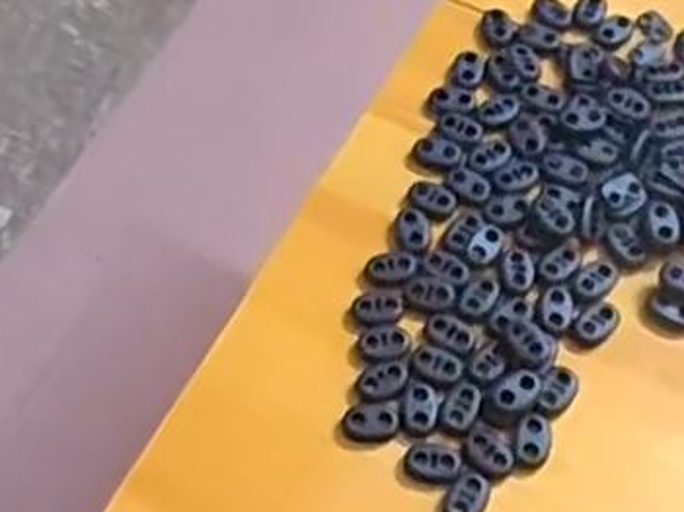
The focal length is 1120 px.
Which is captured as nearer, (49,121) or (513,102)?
(513,102)

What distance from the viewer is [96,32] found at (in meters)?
1.173

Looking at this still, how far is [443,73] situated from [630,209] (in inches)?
4.29

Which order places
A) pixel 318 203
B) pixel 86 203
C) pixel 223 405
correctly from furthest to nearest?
pixel 86 203
pixel 318 203
pixel 223 405

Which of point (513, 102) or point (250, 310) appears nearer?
point (250, 310)

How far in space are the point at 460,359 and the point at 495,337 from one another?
0.69 inches

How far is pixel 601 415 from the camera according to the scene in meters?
0.437

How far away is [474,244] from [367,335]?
62 mm

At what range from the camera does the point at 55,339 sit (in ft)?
3.464

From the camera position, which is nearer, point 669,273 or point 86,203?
point 669,273

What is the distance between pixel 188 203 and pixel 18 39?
27.5 cm

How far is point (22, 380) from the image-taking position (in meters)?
1.034

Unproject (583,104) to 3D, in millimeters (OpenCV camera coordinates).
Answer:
(110, -69, 508)

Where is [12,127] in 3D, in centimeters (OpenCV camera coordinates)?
(-33.4, -13.1, 114.1)

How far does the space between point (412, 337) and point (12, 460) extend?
0.681m

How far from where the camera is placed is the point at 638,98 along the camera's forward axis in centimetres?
50.7

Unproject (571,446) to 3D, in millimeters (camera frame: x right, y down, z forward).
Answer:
(88, 73, 431)

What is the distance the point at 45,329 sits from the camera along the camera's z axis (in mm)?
1049

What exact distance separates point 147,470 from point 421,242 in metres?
0.147

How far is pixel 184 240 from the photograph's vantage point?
111.5 cm

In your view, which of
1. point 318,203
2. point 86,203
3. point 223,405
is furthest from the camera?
point 86,203

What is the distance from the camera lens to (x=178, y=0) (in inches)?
47.58

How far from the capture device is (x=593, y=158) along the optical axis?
0.493 metres
